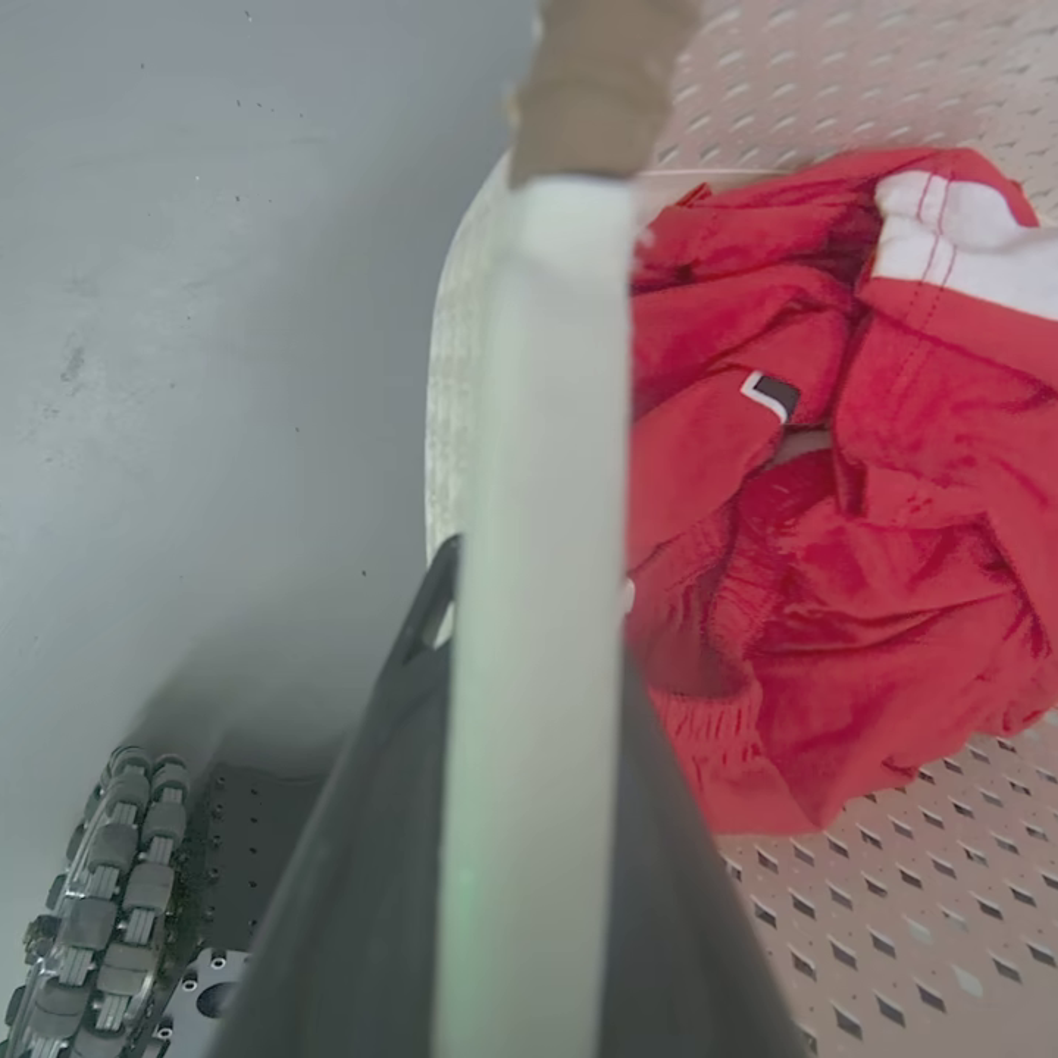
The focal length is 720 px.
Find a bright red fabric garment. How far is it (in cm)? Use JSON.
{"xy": [883, 484], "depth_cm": 19.6}
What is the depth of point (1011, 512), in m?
0.198
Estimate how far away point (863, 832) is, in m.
0.248
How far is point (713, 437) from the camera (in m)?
0.207
